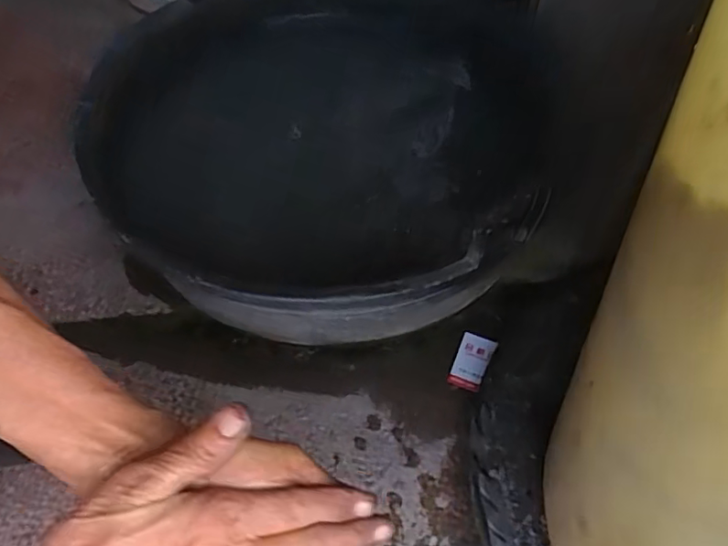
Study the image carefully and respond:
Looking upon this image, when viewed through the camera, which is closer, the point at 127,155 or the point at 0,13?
the point at 127,155

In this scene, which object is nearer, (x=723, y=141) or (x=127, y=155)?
(x=723, y=141)

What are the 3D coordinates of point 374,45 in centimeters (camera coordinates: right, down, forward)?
(1.2, -25.8, 63.1)

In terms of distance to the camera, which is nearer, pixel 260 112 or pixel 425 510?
pixel 425 510

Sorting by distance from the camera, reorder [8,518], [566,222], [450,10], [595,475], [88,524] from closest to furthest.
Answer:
[88,524] < [595,475] < [8,518] < [566,222] < [450,10]

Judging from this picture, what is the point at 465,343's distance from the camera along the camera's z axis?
504 millimetres

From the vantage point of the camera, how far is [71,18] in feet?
2.628

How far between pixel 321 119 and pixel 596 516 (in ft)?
1.551

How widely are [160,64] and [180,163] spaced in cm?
11.2

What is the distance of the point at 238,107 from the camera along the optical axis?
63.6cm

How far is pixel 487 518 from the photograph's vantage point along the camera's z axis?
386 mm

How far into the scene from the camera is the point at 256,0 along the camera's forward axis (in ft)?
2.032

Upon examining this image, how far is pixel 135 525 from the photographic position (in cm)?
25.6

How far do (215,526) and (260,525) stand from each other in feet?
0.077

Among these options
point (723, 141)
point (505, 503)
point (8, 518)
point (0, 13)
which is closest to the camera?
point (723, 141)

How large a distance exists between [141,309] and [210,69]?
0.283 metres

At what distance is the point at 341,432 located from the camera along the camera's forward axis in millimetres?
468

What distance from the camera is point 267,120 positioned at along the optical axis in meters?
0.632

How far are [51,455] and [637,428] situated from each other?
10.79 inches

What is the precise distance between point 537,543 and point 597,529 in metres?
0.094

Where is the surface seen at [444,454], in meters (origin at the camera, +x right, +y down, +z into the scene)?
(0.063, 0.141, 0.455)

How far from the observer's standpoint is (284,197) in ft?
1.944

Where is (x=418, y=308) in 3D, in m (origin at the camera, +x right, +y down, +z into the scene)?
(0.041, 0.026, 0.435)
